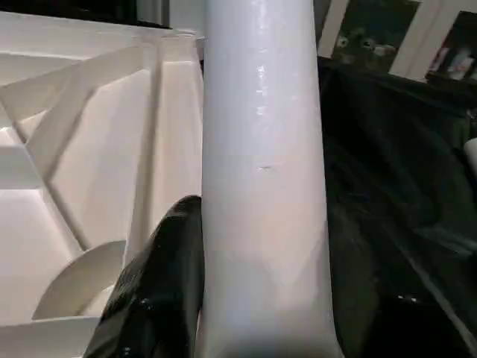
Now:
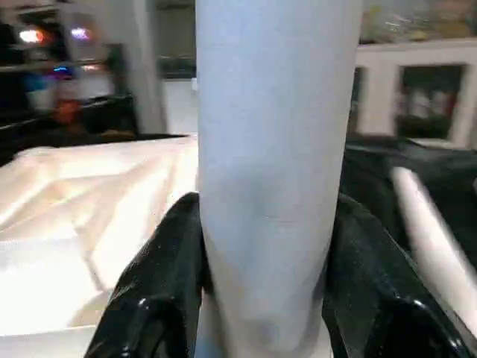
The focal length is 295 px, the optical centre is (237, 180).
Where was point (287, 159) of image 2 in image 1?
moved
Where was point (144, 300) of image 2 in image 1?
on the gripper
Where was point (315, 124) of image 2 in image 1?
moved
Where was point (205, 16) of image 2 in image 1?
moved
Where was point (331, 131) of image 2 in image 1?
moved
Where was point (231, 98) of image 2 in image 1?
moved
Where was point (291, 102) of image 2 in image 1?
moved
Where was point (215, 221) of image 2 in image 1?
moved
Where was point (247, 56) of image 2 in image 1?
moved
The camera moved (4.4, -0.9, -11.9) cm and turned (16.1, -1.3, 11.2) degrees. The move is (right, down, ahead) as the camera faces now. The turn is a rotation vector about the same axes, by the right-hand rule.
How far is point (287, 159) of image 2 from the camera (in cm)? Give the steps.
Same point in image 1: it moved, so can't triangulate
Depth by eye: about 7.1 cm
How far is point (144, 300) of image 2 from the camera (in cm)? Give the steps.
Same point in image 1: it moves with the camera, so can't triangulate
Depth by eye: about 5.9 cm
